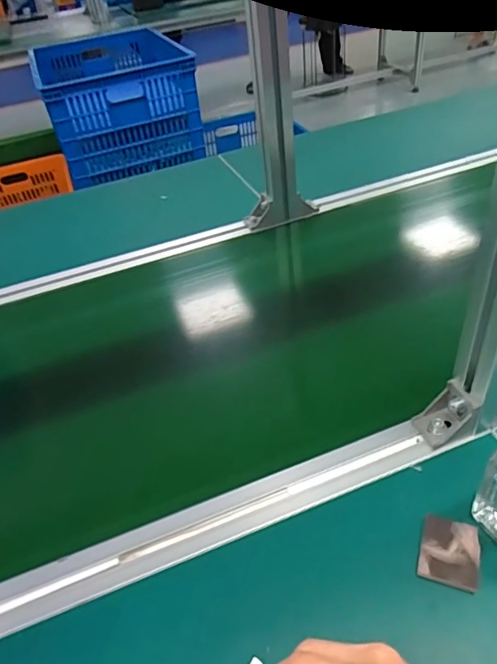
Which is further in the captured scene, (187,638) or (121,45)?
(121,45)

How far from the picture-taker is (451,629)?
12.86 inches

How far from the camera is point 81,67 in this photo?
1802mm

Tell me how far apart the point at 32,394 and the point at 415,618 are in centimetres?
57.8

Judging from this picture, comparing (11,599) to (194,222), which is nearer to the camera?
(11,599)

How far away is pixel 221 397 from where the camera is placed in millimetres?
914

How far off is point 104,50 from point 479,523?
2.017 m

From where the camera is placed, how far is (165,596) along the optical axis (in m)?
0.364

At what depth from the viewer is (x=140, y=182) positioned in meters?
1.027

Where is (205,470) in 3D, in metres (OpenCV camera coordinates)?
(-0.080, 0.258, 0.928)

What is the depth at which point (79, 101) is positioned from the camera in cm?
137.1

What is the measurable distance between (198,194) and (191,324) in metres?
0.406

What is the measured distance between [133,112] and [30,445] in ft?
3.464

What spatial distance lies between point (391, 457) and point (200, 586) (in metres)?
0.191

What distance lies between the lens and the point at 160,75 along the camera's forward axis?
55.08 inches

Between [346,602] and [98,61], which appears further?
[98,61]

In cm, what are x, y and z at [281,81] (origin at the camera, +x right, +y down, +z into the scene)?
(4.3, -32.2, 63.6)

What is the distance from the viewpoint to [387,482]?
0.414m

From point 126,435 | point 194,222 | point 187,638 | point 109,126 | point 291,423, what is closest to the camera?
point 187,638

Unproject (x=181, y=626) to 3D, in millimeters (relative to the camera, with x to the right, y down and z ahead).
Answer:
(-47, 206, 347)

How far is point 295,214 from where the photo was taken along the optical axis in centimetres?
74.9

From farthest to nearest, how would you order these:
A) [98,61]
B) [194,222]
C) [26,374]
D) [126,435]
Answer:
[98,61]
[194,222]
[126,435]
[26,374]

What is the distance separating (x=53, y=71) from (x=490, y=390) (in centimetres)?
182.6
